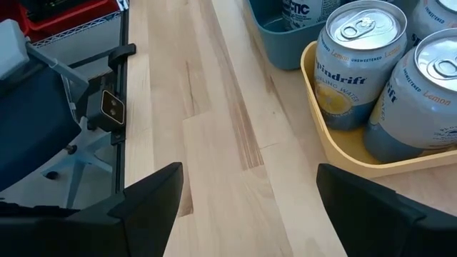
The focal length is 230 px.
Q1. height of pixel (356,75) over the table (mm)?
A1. 103 millimetres

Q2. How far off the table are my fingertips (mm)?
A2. 158 millimetres

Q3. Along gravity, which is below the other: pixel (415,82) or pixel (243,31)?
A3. pixel (243,31)

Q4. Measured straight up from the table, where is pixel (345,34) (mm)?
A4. 123 millimetres

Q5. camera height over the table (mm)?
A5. 262 millimetres

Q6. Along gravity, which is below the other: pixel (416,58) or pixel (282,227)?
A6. pixel (282,227)

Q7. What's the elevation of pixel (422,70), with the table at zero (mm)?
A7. 123 millimetres

